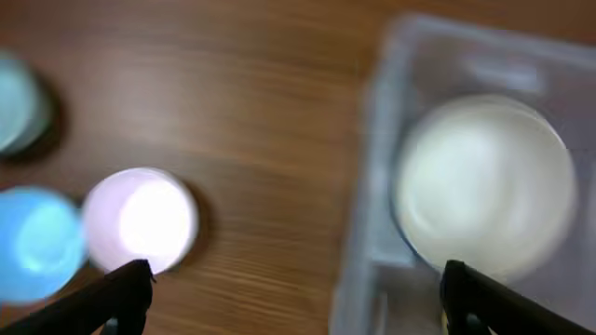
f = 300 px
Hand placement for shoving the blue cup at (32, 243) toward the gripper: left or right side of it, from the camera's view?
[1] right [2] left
[2]
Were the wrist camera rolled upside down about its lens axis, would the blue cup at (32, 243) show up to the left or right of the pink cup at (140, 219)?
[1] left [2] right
[2]
